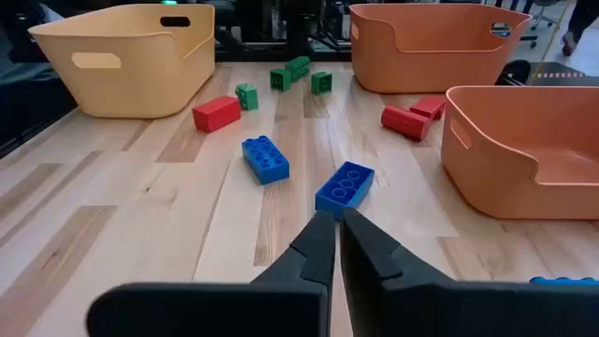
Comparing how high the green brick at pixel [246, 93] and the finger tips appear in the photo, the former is higher.
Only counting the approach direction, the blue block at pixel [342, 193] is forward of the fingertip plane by 15.7 centimetres.
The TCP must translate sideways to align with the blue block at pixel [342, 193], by 2.4 centimetres to the right.
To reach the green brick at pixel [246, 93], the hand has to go left.
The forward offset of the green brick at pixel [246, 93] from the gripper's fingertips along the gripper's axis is 37.3 centimetres.
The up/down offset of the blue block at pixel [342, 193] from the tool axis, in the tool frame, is 6.2 centimetres down.
